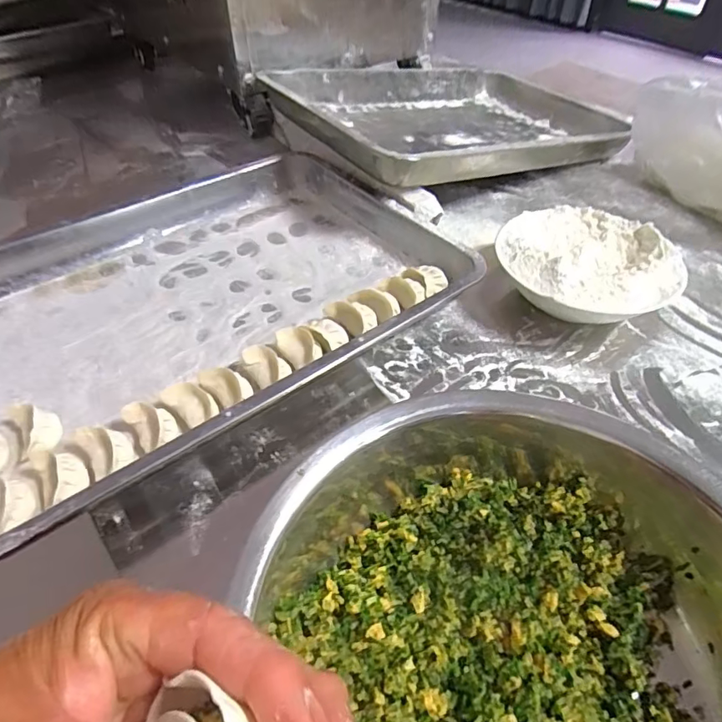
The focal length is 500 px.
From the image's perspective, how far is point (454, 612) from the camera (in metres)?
0.277

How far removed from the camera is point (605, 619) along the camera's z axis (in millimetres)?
284

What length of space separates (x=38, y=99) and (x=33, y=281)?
0.584 metres

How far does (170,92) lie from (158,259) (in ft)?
1.799

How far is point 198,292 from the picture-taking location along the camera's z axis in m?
0.515

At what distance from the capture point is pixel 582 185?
25.91 inches

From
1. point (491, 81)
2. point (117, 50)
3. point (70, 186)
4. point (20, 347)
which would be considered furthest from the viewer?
point (117, 50)

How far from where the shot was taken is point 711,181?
0.587 m

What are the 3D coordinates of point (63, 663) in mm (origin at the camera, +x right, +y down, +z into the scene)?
(-78, 79, 130)

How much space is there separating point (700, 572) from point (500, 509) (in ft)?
0.366

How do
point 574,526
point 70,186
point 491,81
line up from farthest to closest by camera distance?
1. point 491,81
2. point 70,186
3. point 574,526

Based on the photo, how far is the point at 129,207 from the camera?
559 millimetres

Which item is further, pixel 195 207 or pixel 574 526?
pixel 195 207

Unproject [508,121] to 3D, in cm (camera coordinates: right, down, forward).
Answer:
(23.3, -37.9, 78.5)

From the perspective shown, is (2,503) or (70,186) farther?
(70,186)

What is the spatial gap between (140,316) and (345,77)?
0.470 m

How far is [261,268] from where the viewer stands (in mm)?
538

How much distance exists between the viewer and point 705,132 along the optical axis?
525 millimetres

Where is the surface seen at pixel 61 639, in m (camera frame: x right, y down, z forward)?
(-0.080, 0.075, 0.133)

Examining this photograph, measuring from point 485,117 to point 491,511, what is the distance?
27.72 inches

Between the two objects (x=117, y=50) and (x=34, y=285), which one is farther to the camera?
(x=117, y=50)

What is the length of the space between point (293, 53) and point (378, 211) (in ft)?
1.031

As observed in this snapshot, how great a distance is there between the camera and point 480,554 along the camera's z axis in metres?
0.288
